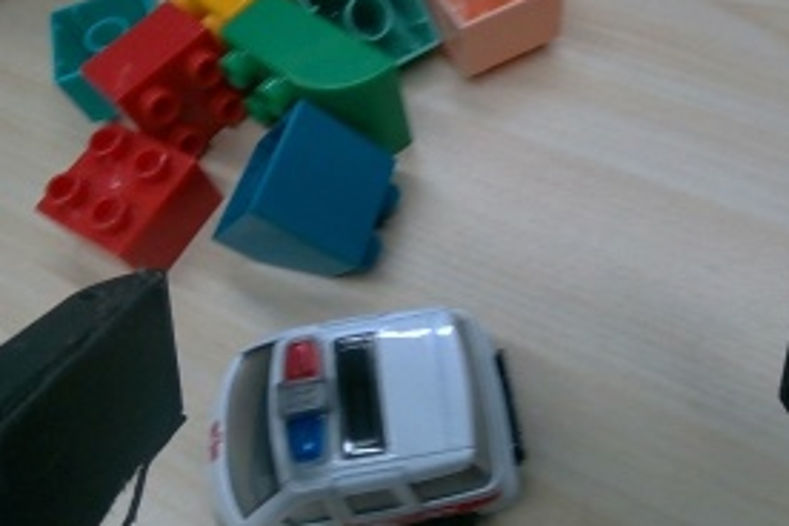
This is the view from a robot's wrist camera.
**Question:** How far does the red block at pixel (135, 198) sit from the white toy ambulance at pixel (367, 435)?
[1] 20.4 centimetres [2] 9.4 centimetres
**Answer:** 2

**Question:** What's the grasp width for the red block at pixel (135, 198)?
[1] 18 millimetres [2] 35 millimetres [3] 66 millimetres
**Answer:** 2

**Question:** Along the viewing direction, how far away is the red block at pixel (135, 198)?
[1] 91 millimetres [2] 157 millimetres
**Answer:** 2

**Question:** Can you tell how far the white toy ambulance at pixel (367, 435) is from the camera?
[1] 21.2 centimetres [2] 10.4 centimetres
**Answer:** 2

